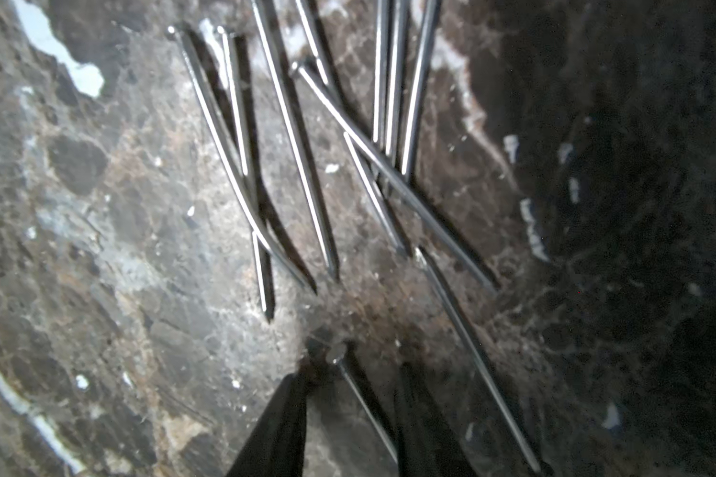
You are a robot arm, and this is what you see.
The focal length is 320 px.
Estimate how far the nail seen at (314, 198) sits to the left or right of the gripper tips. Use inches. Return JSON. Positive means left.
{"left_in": 0.4}
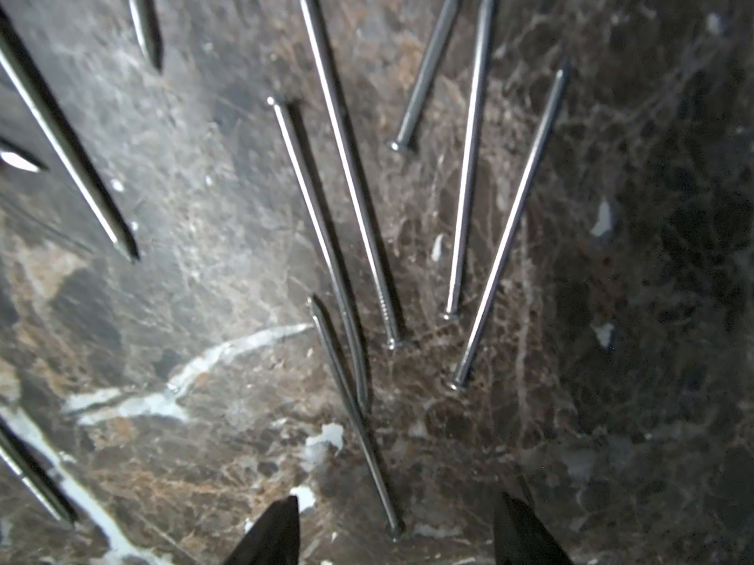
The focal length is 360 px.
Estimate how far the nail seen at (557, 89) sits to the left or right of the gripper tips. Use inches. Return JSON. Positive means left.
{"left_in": -1.3}
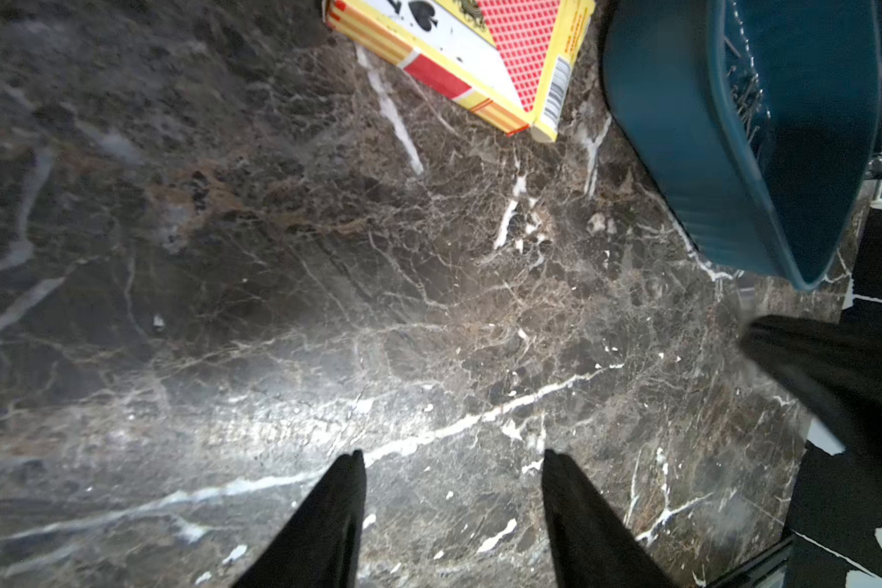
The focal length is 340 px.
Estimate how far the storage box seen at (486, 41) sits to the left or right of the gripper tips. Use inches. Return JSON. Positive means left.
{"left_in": -0.5}
